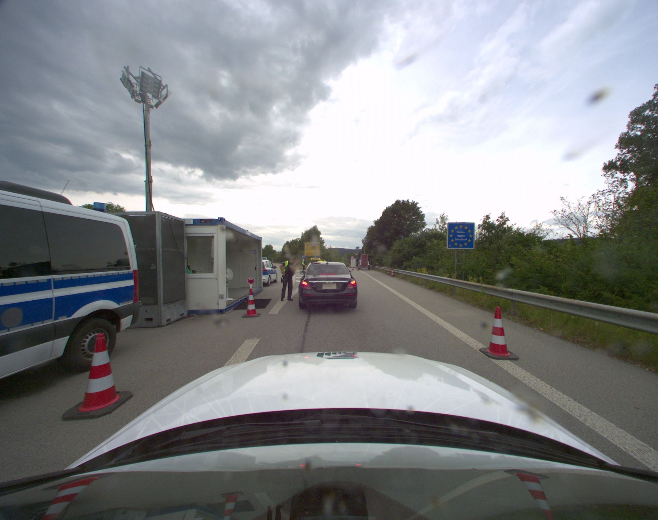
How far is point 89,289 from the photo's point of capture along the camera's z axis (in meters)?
3.48

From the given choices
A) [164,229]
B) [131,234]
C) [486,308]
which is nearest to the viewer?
[131,234]

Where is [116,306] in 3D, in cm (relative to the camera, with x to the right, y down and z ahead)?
(-345, 74, 391)

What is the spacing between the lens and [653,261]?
5885 millimetres

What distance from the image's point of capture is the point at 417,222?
4175 centimetres

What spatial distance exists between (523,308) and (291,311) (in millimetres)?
6326

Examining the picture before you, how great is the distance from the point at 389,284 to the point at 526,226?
8.39 meters

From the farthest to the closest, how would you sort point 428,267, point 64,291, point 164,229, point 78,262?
point 428,267 > point 164,229 > point 78,262 > point 64,291

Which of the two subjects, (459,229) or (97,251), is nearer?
(97,251)

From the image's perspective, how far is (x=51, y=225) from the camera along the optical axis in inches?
156

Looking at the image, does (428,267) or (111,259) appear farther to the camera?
(428,267)

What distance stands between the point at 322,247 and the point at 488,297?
56828mm

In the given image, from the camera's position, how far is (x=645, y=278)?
19.8ft

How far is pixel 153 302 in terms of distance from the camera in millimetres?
5788

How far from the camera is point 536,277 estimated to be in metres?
8.86

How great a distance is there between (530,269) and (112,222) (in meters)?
12.0

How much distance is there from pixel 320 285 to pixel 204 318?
3.32 metres

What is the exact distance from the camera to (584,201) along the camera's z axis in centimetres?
1036

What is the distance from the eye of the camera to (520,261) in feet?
30.3

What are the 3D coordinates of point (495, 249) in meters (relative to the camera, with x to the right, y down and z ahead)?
(9.31, -0.52, 14.19)

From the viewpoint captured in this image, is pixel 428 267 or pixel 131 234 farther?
pixel 428 267

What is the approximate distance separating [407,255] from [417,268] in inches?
128

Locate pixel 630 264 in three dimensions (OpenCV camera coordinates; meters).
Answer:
(7.32, 0.14, 6.07)
